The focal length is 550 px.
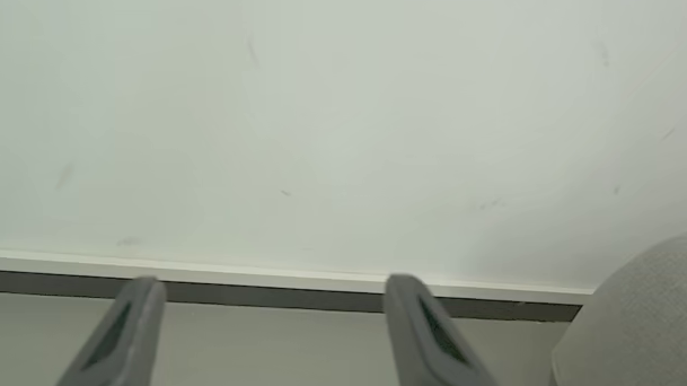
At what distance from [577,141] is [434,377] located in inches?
31.04

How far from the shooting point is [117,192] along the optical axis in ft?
2.223

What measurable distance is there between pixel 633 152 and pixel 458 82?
30.2 centimetres

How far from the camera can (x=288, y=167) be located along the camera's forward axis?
72.1cm

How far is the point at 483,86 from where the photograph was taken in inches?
28.69

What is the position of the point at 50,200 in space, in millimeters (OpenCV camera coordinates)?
(-373, 7, 659)

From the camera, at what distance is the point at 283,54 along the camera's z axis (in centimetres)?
64.6

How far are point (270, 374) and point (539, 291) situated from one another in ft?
1.558

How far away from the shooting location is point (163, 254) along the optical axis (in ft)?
2.434

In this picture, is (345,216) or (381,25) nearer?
(381,25)

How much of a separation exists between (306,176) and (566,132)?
1.162ft

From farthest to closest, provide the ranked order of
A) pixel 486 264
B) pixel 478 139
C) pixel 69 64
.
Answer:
pixel 486 264 > pixel 478 139 > pixel 69 64

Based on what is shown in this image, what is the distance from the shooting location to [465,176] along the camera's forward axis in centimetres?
79.3

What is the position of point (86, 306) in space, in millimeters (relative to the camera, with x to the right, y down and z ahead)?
(-363, 159, 727)

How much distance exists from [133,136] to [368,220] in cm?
34.0

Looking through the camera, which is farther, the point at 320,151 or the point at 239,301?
the point at 239,301

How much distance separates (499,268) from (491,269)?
0.012m

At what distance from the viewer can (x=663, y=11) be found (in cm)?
73.6

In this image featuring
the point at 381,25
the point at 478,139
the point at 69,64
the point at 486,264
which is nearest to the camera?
the point at 69,64

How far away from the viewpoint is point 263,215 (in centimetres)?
74.8

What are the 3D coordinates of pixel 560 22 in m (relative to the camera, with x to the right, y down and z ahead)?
(0.251, -0.199, 0.711)

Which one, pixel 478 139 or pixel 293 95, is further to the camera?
pixel 478 139

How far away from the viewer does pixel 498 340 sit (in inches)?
35.66
